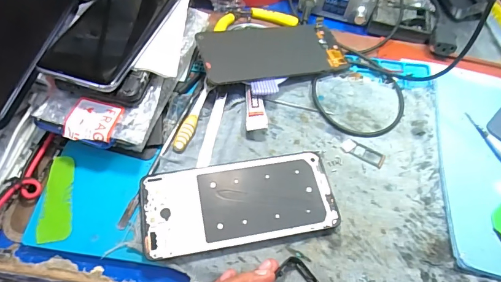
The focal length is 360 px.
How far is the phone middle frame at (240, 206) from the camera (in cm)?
30.4
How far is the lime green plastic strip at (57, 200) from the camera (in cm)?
29.6
